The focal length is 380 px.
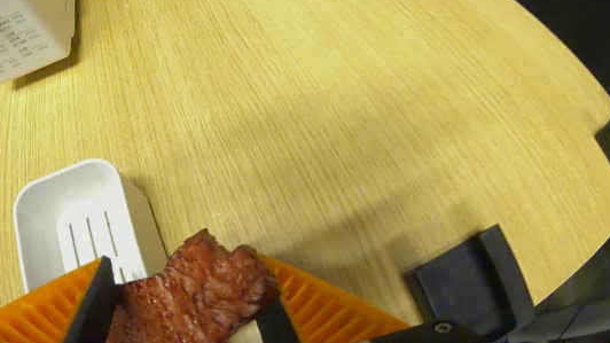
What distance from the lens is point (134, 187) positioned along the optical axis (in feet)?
0.578

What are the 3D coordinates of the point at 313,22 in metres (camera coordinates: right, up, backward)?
(0.012, 0.121, -0.249)

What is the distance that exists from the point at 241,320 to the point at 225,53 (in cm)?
19.8

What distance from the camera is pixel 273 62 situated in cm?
23.5

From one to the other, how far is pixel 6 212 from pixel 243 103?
185 millimetres

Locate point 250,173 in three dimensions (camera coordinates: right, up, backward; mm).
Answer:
(-31, -1, -205)

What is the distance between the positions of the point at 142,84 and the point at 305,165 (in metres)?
0.131

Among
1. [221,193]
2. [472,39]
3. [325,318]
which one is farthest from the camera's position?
[472,39]

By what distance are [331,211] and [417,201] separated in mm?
49

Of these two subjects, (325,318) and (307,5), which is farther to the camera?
(307,5)

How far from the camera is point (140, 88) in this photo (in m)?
0.227

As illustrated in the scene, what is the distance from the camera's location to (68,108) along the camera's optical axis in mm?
219

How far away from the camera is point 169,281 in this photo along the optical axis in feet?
0.412

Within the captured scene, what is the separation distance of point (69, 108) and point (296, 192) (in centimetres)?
17.6

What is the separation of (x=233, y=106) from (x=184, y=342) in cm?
16.0

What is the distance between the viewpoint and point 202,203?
197 millimetres

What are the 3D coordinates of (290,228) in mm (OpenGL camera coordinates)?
(-6, -34, -193)

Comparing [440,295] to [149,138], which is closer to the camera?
[440,295]

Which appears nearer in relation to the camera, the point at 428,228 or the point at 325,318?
the point at 325,318

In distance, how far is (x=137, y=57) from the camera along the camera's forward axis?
238 mm

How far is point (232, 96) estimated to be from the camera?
225mm

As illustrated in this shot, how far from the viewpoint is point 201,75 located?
23.2cm

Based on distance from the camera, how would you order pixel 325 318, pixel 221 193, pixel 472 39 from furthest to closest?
pixel 472 39, pixel 221 193, pixel 325 318
